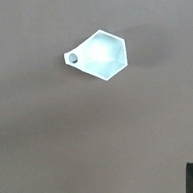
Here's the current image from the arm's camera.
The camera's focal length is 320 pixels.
From this photo, how wide is the cup near column 99, row 56, in inches? No need to be exact. Say it as you would aloud.
Four inches
At what distance from the camera does the cup near column 99, row 56 appear, in inches? No need to be exact. Say it as you would aloud.
Twenty-four inches
